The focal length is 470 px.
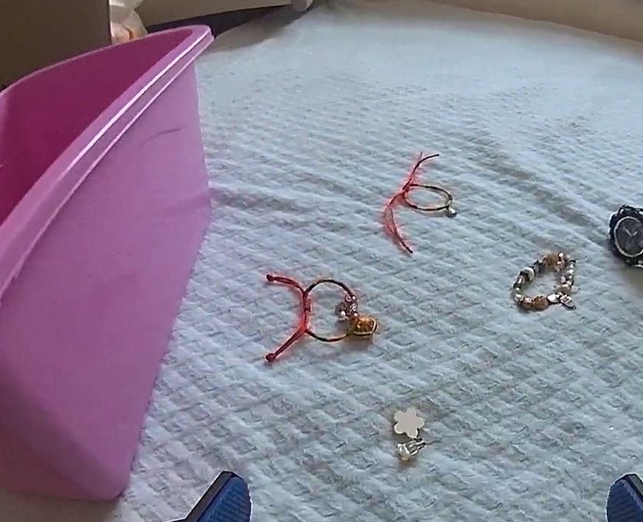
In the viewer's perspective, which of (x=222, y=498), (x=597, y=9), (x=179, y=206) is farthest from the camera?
(x=597, y=9)

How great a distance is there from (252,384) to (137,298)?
0.323ft

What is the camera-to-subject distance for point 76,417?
21.3 centimetres

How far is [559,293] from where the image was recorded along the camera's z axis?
0.34 meters

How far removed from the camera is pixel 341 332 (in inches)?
13.23

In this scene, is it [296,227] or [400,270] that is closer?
[400,270]

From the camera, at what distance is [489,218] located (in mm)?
420

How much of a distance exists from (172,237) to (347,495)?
0.23 metres

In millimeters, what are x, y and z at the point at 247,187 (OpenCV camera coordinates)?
(-80, -79, 487)

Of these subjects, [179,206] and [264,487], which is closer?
[264,487]

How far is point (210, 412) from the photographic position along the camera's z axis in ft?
0.97

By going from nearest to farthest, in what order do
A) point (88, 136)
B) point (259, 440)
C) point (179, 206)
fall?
point (88, 136), point (259, 440), point (179, 206)

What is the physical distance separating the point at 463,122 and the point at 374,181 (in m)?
0.18

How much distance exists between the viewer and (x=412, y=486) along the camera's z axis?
0.24m

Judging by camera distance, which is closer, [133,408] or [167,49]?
[133,408]

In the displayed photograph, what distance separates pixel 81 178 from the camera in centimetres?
19.7

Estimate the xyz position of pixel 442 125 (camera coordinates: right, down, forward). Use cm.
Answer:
(14.5, -17.7, 56.3)

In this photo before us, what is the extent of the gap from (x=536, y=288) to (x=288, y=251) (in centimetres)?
21.4

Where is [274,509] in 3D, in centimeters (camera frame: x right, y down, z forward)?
(-3.3, 14.1, 24.2)

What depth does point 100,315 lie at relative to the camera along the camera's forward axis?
0.24m

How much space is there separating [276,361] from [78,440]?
152 mm

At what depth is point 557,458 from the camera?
9.47 inches

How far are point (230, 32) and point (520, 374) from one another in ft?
3.30
